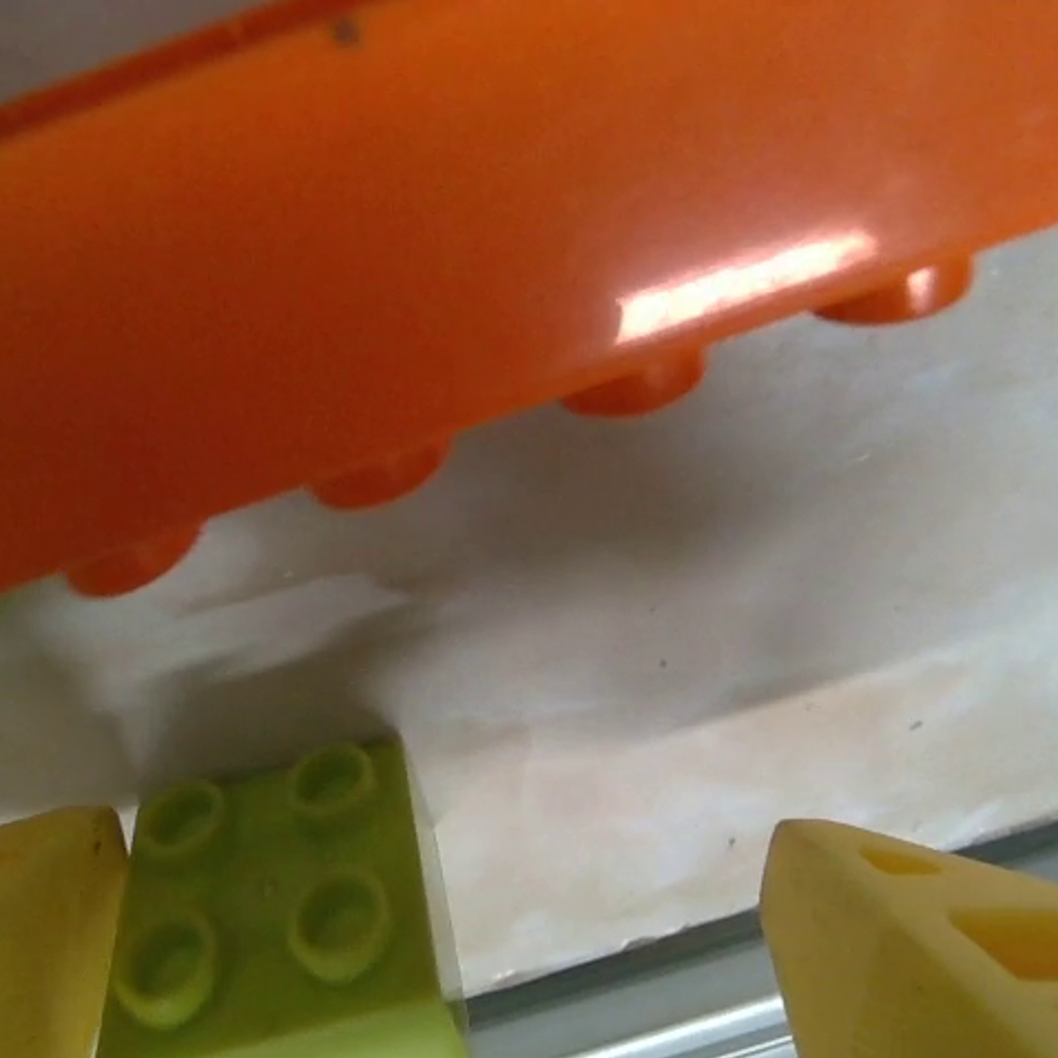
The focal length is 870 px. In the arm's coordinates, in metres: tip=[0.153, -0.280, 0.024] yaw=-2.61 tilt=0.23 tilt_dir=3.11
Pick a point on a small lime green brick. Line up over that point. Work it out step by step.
Small lime green brick: pixel (291, 908)
Where the gripper would land: (448, 856)
Offset right in the image ≈ -0.017 m
Offset up in the image ≈ 0.005 m (measured parallel to the ground, though from here the point appears below the landing spot)
Image right, in the arm's axes = (cos(yaw), sin(yaw)) = (cos(-2.61), sin(-2.61)) = (-0.862, -0.507)
Image up, in the arm's axes = (-sin(yaw), cos(yaw)) = (0.507, -0.862)
Move = offset right × image right + offset up × image up = -0.017 × (-0.862, -0.507) + 0.005 × (0.507, -0.862) = (0.017, 0.004) m
Goal = tip + move = (0.153, -0.280) + (0.017, 0.004) = (0.170, -0.276) m
Distance to move = √(0.017² + 0.004²) = 0.017 m
Lined up to begin with (within 0.02 m)? 0.017 < 0.02, so yes
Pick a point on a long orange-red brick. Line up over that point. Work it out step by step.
Long orange-red brick: pixel (412, 266)
Where the gripper would land: (448, 856)
Offset right in the image ≈ -0.006 m
Offset up in the image ≈ 0.069 m
Image right, in the arm's axes = (cos(yaw), sin(yaw)) = (cos(-2.61), sin(-2.61)) = (-0.862, -0.507)
Image up, in the arm's axes = (-sin(yaw), cos(yaw)) = (0.507, -0.862)
Move = offset right × image right + offset up × image up = -0.006 × (-0.862, -0.507) + 0.069 × (0.507, -0.862) = (0.040, -0.056) m
Goal = tip + move = (0.153, -0.280) + (0.040, -0.056) = (0.193, -0.336) m
Distance to move = √(0.040² + (-0.056)²) = 0.069 m
Lined up to begin with (within 0.02 m)? 0.069 ≥ 0.02, so no
